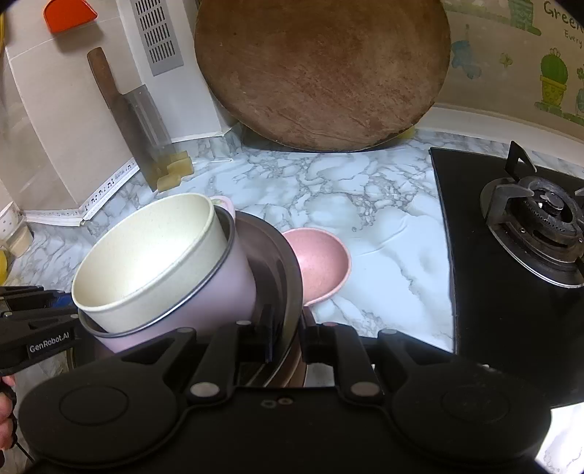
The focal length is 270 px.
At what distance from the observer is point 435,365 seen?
0.201 ft

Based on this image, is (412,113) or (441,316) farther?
(412,113)

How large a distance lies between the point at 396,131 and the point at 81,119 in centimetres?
50.8

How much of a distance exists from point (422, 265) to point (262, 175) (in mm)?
282

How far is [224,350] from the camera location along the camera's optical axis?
7.7 cm

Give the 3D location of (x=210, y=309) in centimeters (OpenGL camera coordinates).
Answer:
(-3.6, -2.9, -12.3)

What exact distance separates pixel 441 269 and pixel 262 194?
260mm

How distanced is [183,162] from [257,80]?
207 millimetres

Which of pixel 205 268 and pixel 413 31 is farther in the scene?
pixel 413 31

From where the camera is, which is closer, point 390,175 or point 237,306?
point 237,306

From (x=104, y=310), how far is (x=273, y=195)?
30.4 centimetres

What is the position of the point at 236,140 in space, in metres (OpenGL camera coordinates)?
(-0.096, 0.208, -0.492)

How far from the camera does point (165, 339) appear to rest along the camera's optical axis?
83 mm

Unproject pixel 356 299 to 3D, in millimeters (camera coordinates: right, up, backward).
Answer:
(64, -47, -240)

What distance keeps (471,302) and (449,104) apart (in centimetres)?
40.9

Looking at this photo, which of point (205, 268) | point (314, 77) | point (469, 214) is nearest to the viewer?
point (205, 268)

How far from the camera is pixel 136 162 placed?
429 millimetres

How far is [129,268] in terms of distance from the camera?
0.577 feet

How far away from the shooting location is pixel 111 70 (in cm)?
32.8

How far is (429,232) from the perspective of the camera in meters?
0.279

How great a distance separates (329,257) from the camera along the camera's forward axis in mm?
219

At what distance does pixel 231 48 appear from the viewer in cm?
32.4

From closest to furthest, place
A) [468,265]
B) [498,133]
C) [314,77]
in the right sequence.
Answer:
[468,265] < [314,77] < [498,133]
